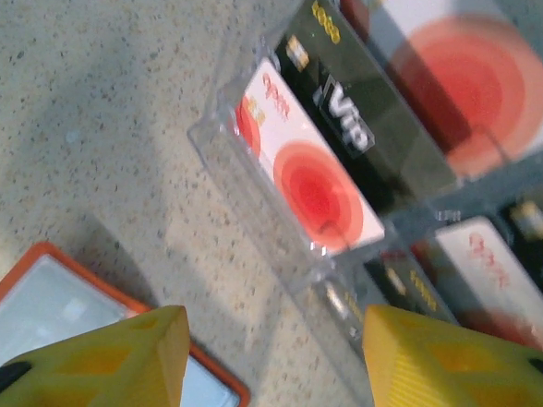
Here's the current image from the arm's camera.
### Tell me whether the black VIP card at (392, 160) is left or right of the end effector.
Looks like right.

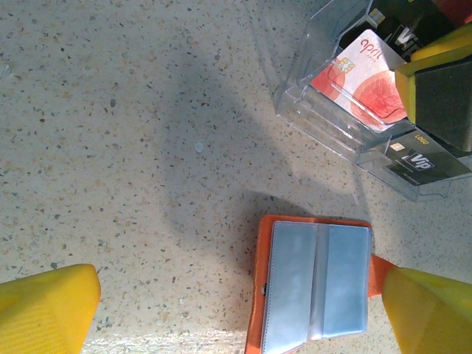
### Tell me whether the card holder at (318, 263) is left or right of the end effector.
Looks like right.

